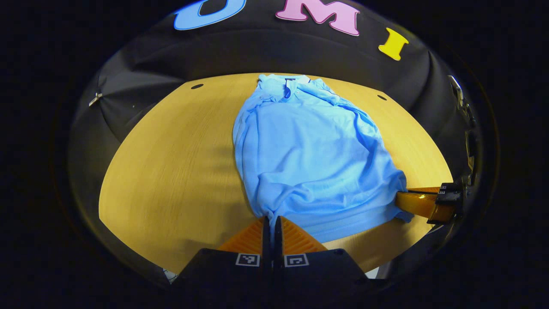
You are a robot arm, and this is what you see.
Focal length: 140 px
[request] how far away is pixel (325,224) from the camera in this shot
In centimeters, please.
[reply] about 13.6 centimeters
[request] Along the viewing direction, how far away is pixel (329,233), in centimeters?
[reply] about 12.9 centimeters
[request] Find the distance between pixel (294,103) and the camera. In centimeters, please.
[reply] about 29.5 centimeters
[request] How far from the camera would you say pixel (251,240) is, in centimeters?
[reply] about 9.0 centimeters
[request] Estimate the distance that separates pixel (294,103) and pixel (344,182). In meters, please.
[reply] about 0.224 meters
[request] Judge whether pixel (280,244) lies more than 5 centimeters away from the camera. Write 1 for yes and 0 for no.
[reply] 1
